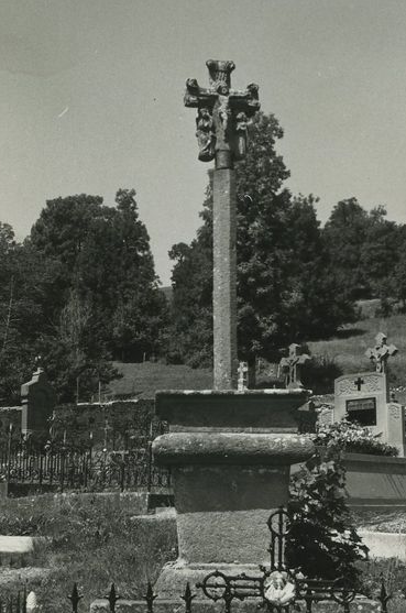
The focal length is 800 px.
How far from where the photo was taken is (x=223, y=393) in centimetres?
541

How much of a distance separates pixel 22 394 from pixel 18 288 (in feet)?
68.9

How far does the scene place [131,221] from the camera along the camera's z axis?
70.5m

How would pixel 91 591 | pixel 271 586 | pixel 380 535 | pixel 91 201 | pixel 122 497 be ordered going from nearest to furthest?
pixel 271 586, pixel 91 591, pixel 380 535, pixel 122 497, pixel 91 201

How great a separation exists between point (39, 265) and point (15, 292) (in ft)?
9.05

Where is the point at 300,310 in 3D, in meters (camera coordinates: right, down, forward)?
(5.08, 0.23, 41.35)

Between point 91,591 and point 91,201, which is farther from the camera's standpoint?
point 91,201

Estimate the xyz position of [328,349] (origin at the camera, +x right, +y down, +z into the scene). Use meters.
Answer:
(8.29, 2.84, 52.55)

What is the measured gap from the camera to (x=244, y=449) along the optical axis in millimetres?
5242

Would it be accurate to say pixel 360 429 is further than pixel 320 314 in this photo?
No

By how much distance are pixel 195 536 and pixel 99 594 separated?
3.03ft

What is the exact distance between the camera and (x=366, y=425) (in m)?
20.3

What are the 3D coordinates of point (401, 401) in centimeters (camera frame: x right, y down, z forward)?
(899, 429, 3595)

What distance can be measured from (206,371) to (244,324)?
46.1 ft

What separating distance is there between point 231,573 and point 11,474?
1216 centimetres

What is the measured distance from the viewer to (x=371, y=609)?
4849mm

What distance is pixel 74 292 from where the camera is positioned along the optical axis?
183ft

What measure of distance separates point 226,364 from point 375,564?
259 centimetres

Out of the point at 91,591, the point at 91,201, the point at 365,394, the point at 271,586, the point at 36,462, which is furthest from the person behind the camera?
the point at 91,201

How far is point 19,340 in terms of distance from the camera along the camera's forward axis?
4259 centimetres

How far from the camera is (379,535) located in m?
8.86

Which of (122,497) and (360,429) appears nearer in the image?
(122,497)

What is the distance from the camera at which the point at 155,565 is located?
6579mm
